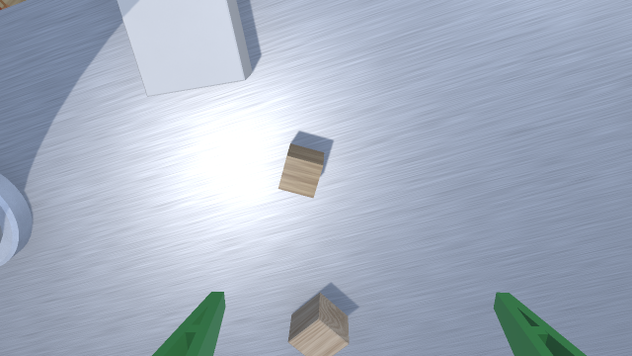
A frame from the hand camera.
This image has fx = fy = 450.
What's farther from the viewpoint: the point at x=291, y=317 or the cube at x=301, y=170?
The point at x=291, y=317 is deeper.
In terms of distance to the camera, which is greater: the point at x=231, y=116 or the box at x=186, y=44?
The point at x=231, y=116 lies farther out.
At what distance from the camera does the point at x=232, y=264 appear?
Approximately 0.375 m.
Which is the far one, the point at x=298, y=23 or the point at x=476, y=280?
Farther: the point at x=476, y=280
Work out how far the point at x=309, y=108 is from the camera's viewpoint.
Roughly 0.320 m from the viewpoint.
Estimate how far from the lens the point at x=305, y=44 is.
About 0.303 m from the camera.
Q: distance between the box at x=186, y=44 and the point at x=305, y=44?
0.078 m
Not the pixel distance, the real one: how far is the cube at x=301, y=170 from the point at x=291, y=317?
~0.147 m
